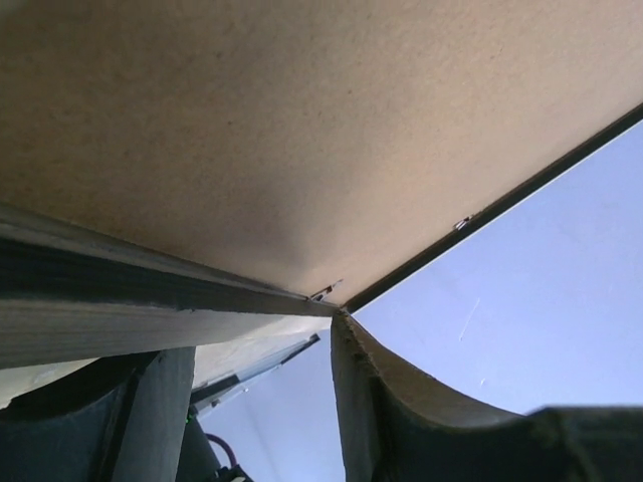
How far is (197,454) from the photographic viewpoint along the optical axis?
35.3 cm

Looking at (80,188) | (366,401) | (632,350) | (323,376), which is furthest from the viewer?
(323,376)

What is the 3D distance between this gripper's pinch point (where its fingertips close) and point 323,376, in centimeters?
52.3

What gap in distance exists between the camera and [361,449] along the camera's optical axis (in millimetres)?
87

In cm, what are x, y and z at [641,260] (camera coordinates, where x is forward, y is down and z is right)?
(50.9, 2.2, 35.7)

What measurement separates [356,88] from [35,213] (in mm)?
54

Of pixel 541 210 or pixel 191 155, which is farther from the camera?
pixel 541 210

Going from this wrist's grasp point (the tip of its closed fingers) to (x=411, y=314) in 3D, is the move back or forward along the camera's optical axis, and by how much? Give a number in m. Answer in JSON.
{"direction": "forward", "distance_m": 0.448}

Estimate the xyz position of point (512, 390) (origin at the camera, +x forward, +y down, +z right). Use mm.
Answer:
(549, 185, 235)

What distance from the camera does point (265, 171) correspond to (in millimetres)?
83

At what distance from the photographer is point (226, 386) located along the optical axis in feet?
1.443

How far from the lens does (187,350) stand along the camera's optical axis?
0.123 m

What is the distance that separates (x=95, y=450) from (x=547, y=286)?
1.862 feet

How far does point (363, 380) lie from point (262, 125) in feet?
0.175

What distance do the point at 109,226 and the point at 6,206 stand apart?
0.063 ft

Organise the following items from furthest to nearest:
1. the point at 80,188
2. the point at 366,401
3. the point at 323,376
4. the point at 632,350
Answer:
the point at 323,376, the point at 632,350, the point at 366,401, the point at 80,188

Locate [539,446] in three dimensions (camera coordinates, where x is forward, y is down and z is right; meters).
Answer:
(0.035, 0.016, 0.017)

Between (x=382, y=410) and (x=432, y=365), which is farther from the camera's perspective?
(x=432, y=365)

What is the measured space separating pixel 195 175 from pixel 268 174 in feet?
0.056

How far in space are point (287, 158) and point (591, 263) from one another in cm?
54.7

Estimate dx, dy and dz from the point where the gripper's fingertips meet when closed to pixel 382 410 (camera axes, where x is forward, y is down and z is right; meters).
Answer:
(-0.075, 0.002, 0.030)

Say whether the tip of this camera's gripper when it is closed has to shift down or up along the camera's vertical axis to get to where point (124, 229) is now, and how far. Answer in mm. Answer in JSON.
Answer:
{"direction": "up", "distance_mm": 28}

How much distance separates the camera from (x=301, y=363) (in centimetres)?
65.2

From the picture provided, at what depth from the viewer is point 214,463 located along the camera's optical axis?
0.366m

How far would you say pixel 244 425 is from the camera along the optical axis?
2.231 ft

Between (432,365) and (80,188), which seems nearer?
(80,188)

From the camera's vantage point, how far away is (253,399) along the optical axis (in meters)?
0.676
